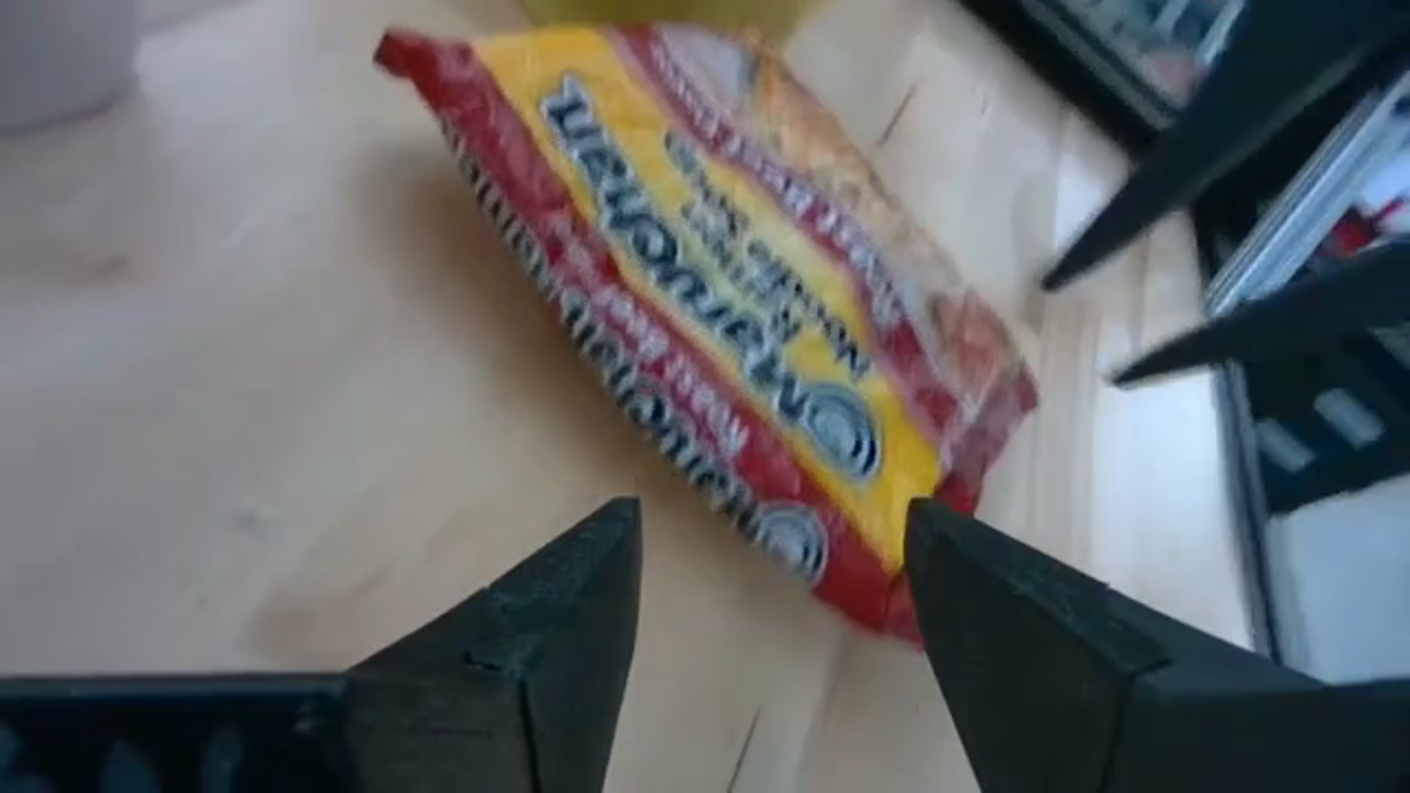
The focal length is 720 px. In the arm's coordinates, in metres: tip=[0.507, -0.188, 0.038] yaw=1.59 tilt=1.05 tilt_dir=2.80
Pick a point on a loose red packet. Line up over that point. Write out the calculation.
Loose red packet: pixel (728, 331)
Going straight down, the gripper lands at: (674, 590)
Gap right in the picture: about -0.003 m
Gap up in the picture: about 0.042 m
Picture right, in the arm's axes = (cos(yaw), sin(yaw)) = (cos(1.59), sin(1.59)) = (-0.019, 1.000)
Picture up, in the arm's axes = (-sin(yaw), cos(yaw)) = (-1.000, -0.019)
Move = gap right * picture right + gap up * picture up = -0.003 * (-0.019, 1.000) + 0.042 * (-1.000, -0.019) = (-0.042, -0.004) m
Goal = tip + move = (0.507, -0.188) + (-0.042, -0.004) = (0.465, -0.192) m
Distance to move = sqrt((-0.042)^2 + (-0.004)^2) = 0.042 m
Lined up before moving (within 0.02 m)? 0.042 >= 0.02, so no
